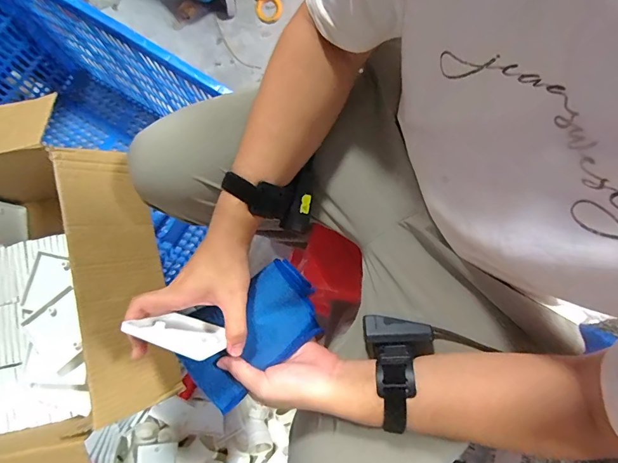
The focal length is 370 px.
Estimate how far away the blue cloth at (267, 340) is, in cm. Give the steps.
Edge pixels: (192, 379), (307, 280)
Physical size ≈ 16.5 cm
Size in the image = √((307 - 192)² + (379 - 280)²) = 152 px
Distance = focal length × physical size / size in the image = 370 × 16.5 / 152 = 40.2 cm
